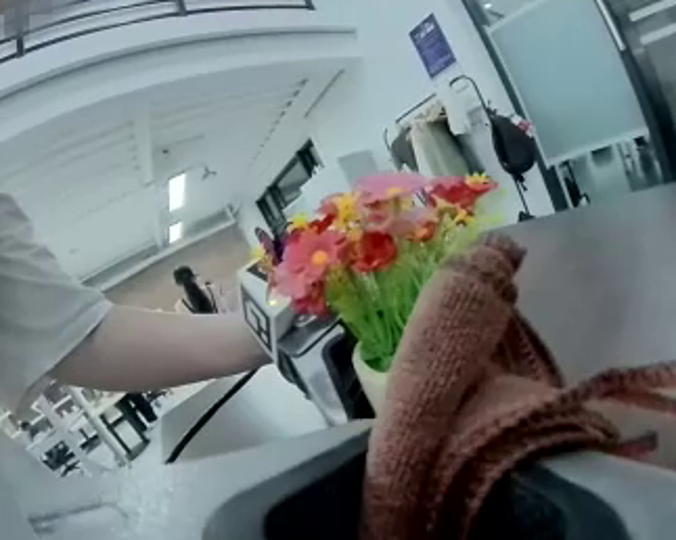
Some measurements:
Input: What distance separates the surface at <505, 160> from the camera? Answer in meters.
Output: 1.79
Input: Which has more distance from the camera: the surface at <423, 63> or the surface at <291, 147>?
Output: surface at <291, 147>
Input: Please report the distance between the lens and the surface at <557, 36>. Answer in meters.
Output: 1.60
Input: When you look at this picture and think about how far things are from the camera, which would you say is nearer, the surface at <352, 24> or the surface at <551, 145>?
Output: surface at <551, 145>
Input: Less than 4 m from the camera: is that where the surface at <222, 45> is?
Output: Yes
